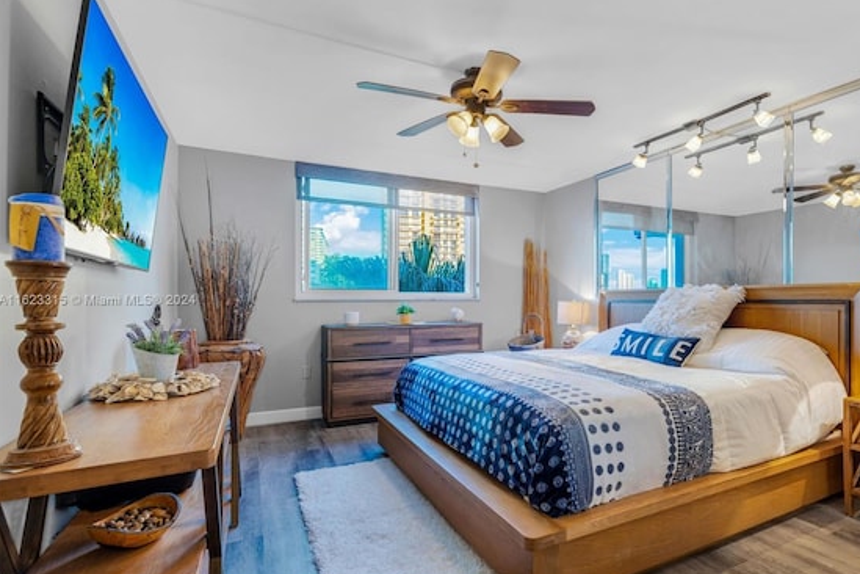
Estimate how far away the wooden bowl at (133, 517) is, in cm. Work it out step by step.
Edges: (91, 539), (179, 501)
Physical size ≈ 25.6 cm
Size in pixels = sqrt((179 - 91)^2 + (539 - 501)^2) = 96 px
Focal length ≈ 450 px
Distance from the camera = focal length * physical size / size in pixels = 450 * 25.6 / 96 = 120.0 cm
